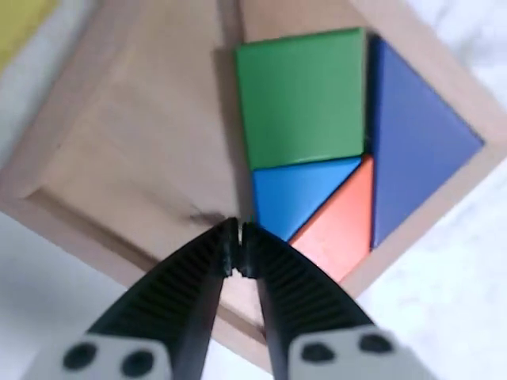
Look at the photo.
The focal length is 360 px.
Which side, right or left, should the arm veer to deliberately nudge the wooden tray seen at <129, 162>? left
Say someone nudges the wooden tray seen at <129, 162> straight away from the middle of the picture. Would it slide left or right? left
